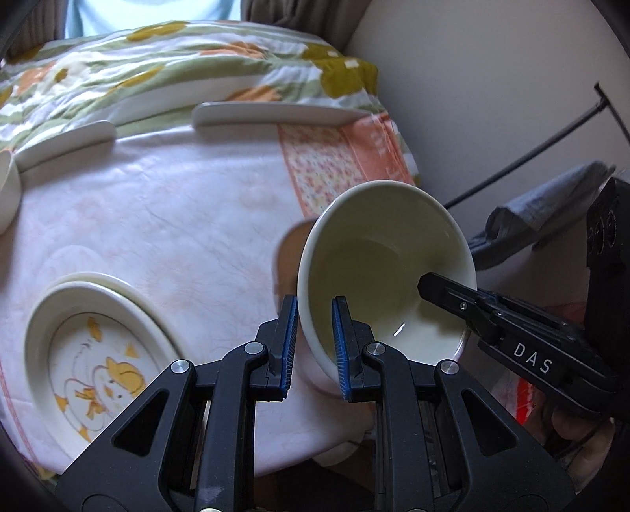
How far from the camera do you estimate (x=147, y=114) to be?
0.41 meters

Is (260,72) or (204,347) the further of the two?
(260,72)

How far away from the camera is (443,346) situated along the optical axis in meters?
0.12

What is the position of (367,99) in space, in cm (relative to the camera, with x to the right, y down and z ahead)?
(16.5, -44.0, 64.0)

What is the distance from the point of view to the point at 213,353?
180 millimetres

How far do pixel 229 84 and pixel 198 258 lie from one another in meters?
0.53

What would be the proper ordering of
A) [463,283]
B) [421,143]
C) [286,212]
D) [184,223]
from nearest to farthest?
[463,283] < [184,223] < [286,212] < [421,143]

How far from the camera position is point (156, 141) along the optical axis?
0.736 feet

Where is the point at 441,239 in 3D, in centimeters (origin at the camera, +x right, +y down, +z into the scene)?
(7.6, -0.2, 13.0)

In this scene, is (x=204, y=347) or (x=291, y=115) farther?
(x=291, y=115)

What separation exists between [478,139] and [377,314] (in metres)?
0.74

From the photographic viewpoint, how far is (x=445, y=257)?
13.2 cm

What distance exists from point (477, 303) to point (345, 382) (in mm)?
82

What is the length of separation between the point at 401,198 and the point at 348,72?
0.71 meters

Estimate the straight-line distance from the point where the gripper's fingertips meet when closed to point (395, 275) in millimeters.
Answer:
57

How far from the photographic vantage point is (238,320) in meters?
0.20

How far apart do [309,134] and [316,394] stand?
12.36 inches

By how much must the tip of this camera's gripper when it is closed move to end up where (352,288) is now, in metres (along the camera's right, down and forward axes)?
(0.024, -0.008, 0.012)

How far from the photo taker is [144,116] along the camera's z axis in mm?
411

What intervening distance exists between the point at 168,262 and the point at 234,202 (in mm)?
90

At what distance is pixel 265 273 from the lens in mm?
225

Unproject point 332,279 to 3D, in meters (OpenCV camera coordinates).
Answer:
(0.011, 0.021, 0.134)

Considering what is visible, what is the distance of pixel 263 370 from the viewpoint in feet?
0.23

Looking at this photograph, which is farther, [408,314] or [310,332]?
[408,314]

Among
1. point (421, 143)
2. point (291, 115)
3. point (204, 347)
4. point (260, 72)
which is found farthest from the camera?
point (421, 143)

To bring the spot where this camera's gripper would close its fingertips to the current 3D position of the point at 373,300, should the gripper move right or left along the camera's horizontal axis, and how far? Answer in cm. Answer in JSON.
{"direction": "right", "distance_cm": 3.8}

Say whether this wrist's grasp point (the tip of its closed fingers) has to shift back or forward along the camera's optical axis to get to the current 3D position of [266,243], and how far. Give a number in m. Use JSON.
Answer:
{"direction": "forward", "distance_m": 0.107}
